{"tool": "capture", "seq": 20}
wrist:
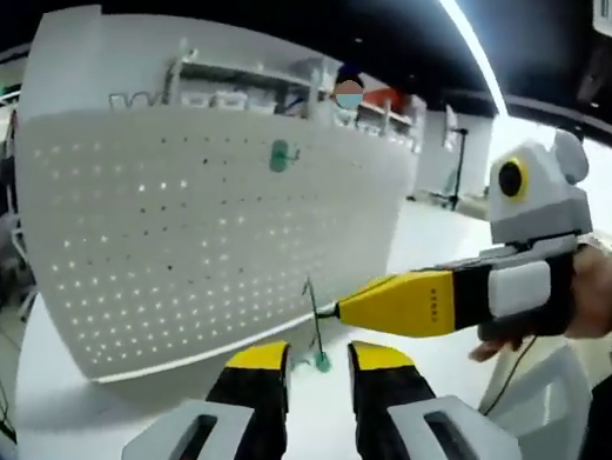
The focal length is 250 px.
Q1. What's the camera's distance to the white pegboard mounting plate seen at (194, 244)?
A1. approximately 292 mm

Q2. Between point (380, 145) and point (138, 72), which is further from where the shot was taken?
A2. point (138, 72)

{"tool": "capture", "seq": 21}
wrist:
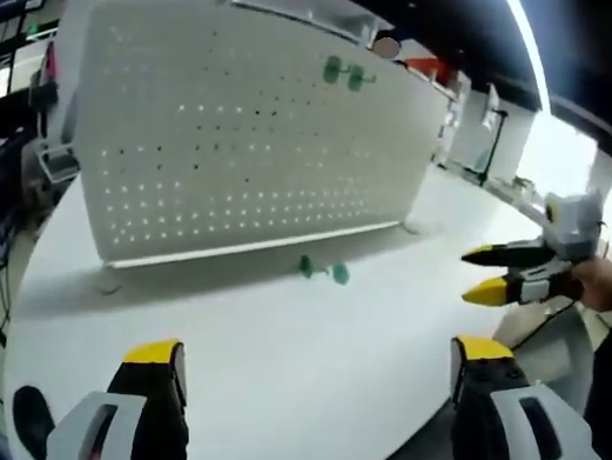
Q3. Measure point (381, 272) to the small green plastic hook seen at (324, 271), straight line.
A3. approximately 113 mm

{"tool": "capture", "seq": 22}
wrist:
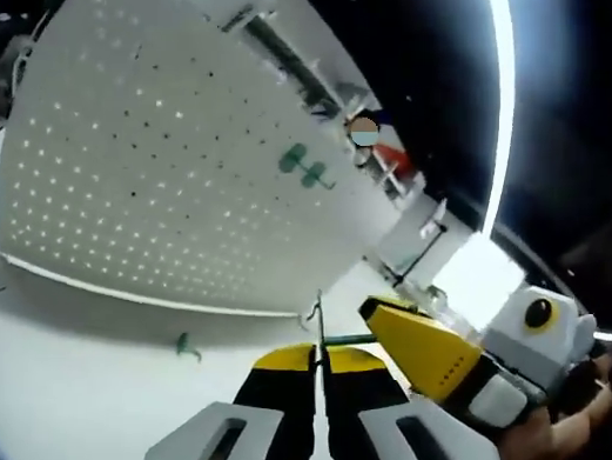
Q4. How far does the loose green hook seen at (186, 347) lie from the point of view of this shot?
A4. approximately 330 mm

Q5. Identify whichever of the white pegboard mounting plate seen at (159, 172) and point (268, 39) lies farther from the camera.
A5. point (268, 39)

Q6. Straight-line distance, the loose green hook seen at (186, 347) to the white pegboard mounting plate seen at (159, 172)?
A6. approximately 265 mm

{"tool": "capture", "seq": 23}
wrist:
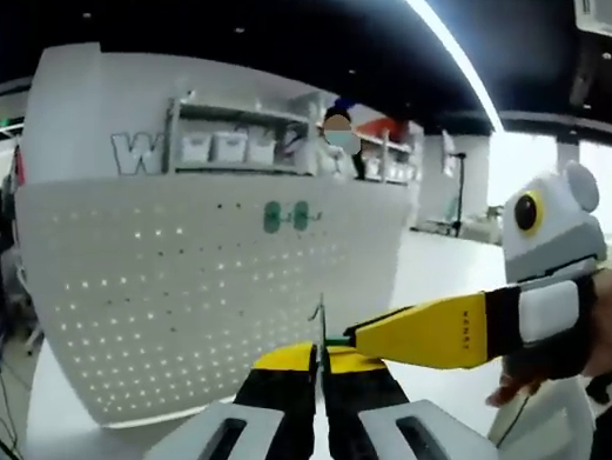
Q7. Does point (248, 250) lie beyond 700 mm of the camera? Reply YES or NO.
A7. NO

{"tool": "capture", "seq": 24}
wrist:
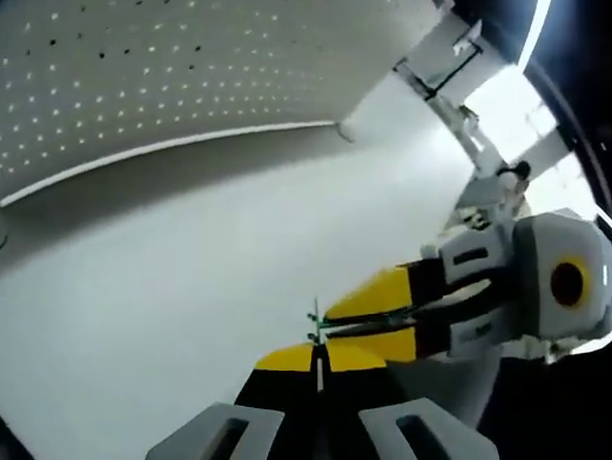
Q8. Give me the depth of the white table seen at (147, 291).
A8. approximately 215 mm

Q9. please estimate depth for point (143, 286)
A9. approximately 214 mm

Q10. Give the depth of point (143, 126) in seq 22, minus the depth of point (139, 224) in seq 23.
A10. -38 mm

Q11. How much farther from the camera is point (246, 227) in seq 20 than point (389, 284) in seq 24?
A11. 211 mm

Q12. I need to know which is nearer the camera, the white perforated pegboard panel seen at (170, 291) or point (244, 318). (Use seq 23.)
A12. the white perforated pegboard panel seen at (170, 291)

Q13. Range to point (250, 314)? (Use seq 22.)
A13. approximately 518 mm

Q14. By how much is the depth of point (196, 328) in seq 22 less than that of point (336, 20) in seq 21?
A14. 1946 mm

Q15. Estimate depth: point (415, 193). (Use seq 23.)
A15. approximately 4710 mm

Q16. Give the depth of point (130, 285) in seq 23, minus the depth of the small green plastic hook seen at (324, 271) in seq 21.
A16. -188 mm

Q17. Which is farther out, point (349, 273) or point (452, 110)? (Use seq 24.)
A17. point (452, 110)

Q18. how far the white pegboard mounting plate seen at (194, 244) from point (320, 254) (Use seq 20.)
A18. approximately 233 mm

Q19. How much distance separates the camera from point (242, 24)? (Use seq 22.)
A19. approximately 1446 mm

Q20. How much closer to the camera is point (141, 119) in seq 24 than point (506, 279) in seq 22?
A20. 3670 mm

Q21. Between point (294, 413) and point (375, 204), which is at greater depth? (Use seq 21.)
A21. point (375, 204)

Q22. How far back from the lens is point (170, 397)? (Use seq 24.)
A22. approximately 176 mm

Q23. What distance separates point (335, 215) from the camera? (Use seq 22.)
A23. approximately 451 mm

